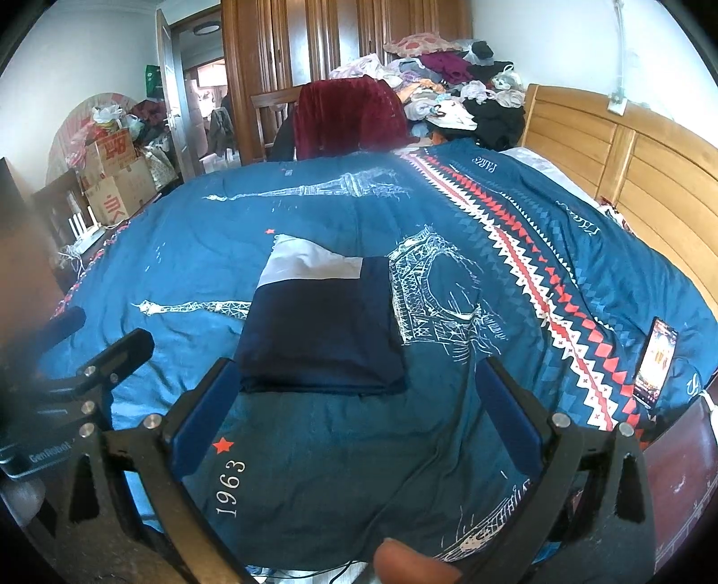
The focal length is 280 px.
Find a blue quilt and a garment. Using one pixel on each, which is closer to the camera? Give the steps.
Blue quilt: pixel (314, 472), depth ≈ 29.0 cm
Garment: pixel (321, 335), depth ≈ 43.1 cm
Compare the depths: 29.0 < 43.1
Answer: blue quilt
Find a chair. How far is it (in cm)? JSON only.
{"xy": [278, 97], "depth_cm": 156.7}
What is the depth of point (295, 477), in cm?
28.3
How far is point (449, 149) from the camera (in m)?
1.181
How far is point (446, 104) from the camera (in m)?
1.204
